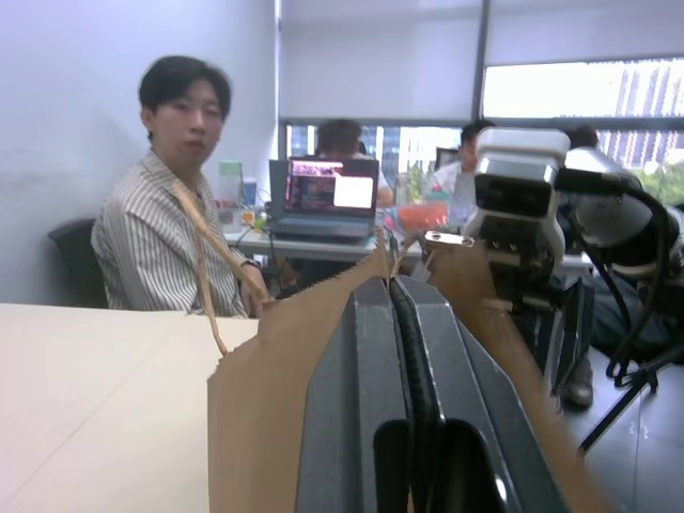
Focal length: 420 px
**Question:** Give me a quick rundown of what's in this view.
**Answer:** It's an office seen from the gripper camera, with a brown paper bag up close beside a pale tabletop. Someone in a striped shirt sits on the left, and more people are at a cluttered desk by the windows. A white and black robot arm or similar machine stands on the right.

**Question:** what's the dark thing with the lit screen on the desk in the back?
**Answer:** It's an open laptop.

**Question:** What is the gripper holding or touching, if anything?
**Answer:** Looks like a brown paper bag

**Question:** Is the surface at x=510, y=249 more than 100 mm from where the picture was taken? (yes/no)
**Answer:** Yes.

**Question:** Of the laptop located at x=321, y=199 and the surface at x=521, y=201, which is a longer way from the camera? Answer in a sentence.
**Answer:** Of the laptop located at x=321, y=199 and the surface at x=521, y=201, the one with the larger depth is the laptop located at x=321, y=199.

